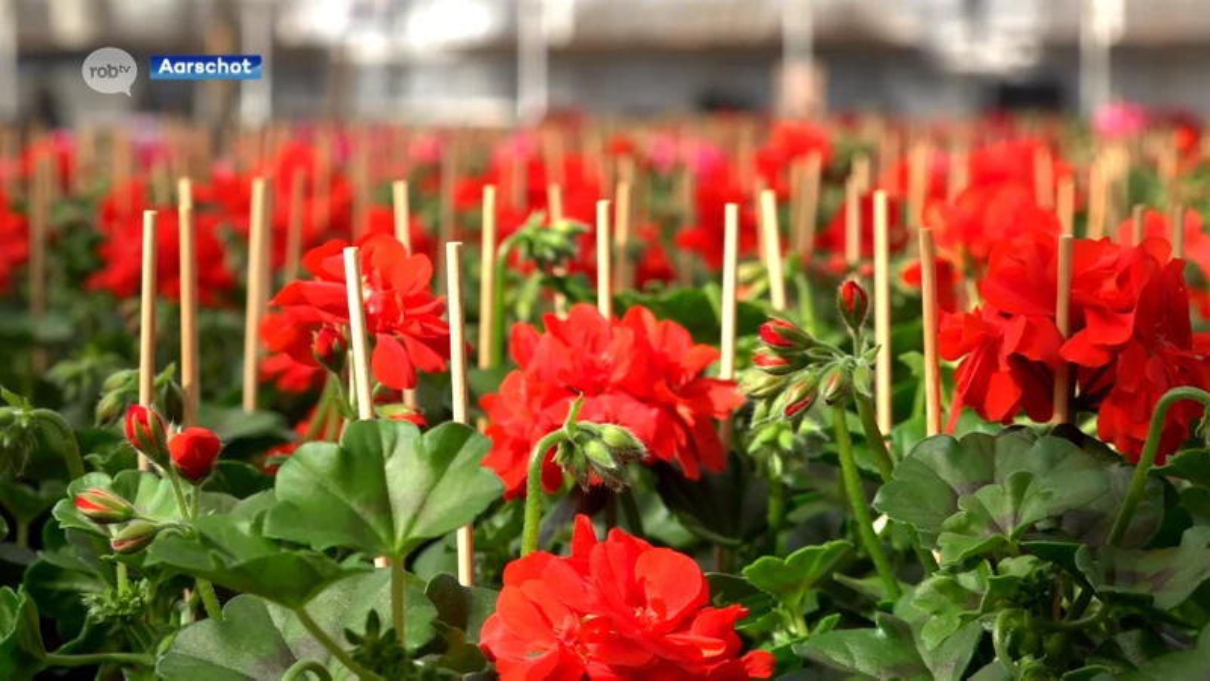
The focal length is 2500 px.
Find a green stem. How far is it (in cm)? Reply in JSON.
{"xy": [861, 504], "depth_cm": 92.2}
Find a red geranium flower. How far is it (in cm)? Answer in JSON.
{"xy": [384, 309], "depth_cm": 93.0}
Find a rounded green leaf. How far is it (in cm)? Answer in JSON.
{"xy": [383, 488], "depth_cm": 81.1}
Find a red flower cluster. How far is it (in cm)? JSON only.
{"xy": [611, 389], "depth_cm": 94.5}
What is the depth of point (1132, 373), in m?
0.881
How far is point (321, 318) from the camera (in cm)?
92.9
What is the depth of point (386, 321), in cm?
93.1
